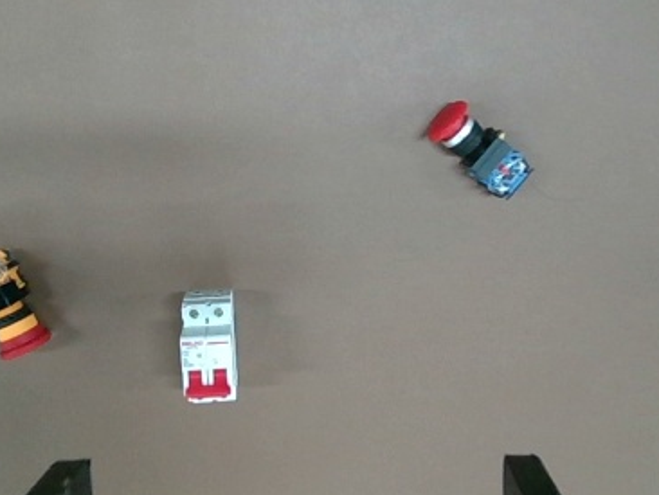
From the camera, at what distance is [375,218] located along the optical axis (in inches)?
21.57

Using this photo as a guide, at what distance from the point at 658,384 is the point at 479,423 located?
0.533 feet

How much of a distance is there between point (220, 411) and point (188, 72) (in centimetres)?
26.9

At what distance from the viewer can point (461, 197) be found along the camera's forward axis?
1.807ft

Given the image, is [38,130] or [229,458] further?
[229,458]

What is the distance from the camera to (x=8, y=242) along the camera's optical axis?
0.52 metres

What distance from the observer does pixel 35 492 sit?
136mm

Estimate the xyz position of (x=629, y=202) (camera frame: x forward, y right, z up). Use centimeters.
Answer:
(56.5, 24.7, 3.7)

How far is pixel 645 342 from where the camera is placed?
59.7 cm

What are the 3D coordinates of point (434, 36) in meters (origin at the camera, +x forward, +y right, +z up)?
(0.519, 0.080, 0.160)

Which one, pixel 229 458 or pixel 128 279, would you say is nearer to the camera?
pixel 128 279

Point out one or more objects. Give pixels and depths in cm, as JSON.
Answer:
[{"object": "white-and-red breaker", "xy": [209, 348], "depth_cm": 49.2}, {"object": "orange-and-red button", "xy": [4, 303], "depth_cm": 50.5}, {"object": "red push-button", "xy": [474, 146], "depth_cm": 51.3}]

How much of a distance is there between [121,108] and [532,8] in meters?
0.32

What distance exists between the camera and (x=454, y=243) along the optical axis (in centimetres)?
55.9

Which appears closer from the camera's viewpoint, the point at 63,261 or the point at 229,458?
the point at 63,261

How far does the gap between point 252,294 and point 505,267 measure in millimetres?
205

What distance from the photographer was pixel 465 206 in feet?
1.81

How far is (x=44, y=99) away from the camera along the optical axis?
1.651ft
